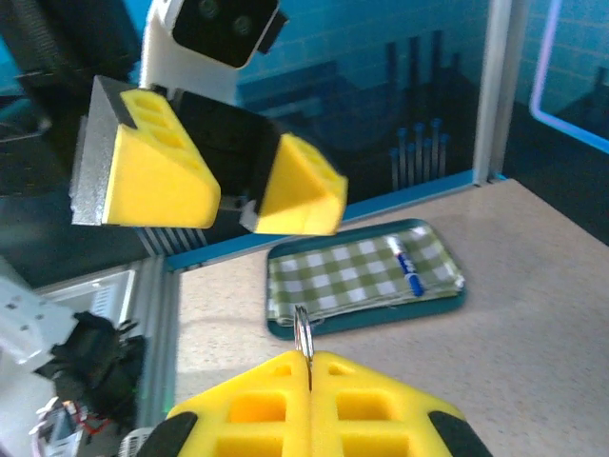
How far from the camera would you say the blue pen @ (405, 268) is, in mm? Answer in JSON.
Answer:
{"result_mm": 602}
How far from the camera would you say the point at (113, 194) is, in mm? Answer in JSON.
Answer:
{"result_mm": 118}
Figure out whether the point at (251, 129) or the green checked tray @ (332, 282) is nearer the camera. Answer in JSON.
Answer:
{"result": "point at (251, 129)"}
